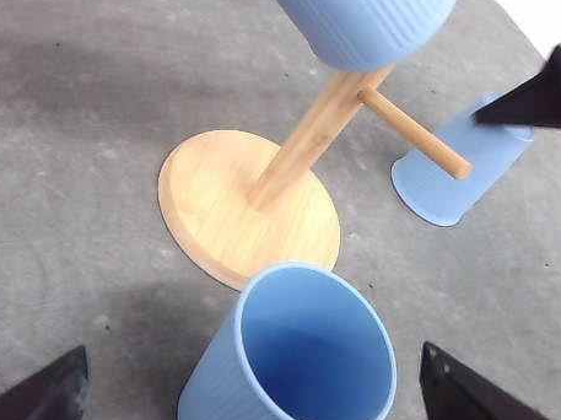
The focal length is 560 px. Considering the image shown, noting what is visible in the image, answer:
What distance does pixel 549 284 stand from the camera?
57.9 cm

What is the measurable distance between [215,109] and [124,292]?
0.206 meters

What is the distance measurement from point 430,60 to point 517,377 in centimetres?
44.7

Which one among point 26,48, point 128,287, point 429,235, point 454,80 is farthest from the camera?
point 454,80

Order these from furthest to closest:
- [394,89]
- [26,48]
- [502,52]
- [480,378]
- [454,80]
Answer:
[502,52] > [454,80] > [394,89] > [26,48] > [480,378]

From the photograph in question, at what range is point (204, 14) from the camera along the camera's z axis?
0.569 m

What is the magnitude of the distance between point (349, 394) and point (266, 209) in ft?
0.584

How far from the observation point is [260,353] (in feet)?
1.055

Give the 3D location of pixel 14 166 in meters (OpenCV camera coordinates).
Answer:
(-0.172, -0.028, 0.356)

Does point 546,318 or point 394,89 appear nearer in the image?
point 546,318

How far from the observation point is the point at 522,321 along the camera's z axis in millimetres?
519

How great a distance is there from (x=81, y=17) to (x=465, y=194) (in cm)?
37.3

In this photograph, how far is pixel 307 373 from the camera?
0.309 m

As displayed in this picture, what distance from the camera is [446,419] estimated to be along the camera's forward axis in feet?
0.362

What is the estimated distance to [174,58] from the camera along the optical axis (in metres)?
0.504

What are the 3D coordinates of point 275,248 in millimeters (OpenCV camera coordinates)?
(-4, 28, 409)

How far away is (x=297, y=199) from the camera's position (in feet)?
1.483

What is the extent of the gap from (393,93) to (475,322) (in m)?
0.291

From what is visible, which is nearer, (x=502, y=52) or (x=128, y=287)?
(x=128, y=287)

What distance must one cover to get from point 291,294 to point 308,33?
0.128 meters

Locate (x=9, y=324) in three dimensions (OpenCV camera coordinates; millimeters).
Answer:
(-147, 62, 296)

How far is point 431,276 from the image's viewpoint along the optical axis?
0.496 meters

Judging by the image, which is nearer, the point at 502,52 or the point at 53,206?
the point at 53,206
